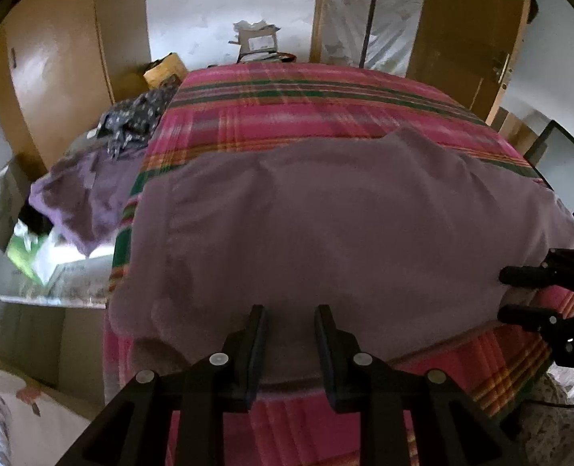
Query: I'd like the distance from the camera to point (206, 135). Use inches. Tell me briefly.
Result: 10.3 inches, roughly.
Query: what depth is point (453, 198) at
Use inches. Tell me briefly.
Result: 7.9 inches or so.
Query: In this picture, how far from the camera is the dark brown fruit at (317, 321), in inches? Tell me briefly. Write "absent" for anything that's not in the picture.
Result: absent
